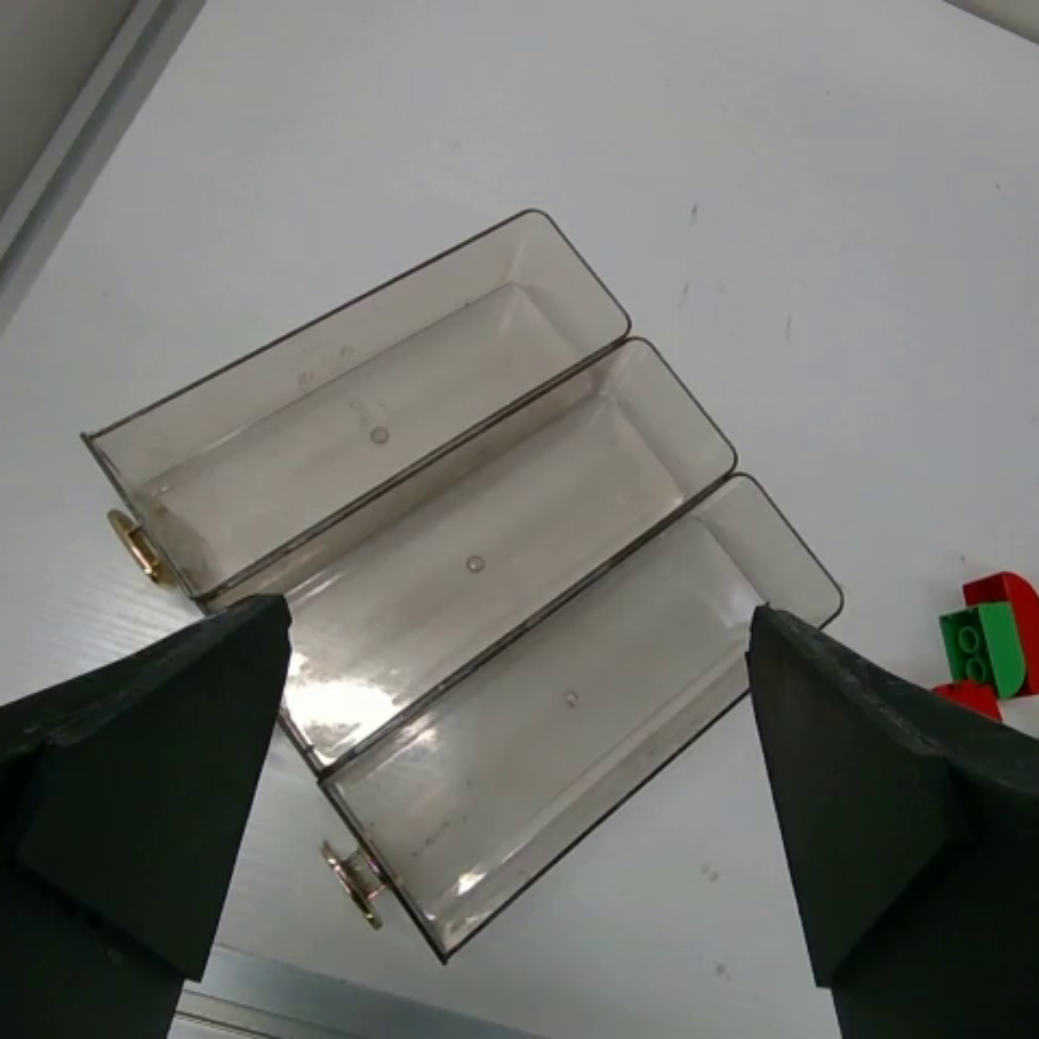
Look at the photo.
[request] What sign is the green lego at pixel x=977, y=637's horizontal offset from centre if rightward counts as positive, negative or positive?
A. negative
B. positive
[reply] B. positive
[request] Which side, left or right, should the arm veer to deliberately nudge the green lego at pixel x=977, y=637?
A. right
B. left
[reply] A. right
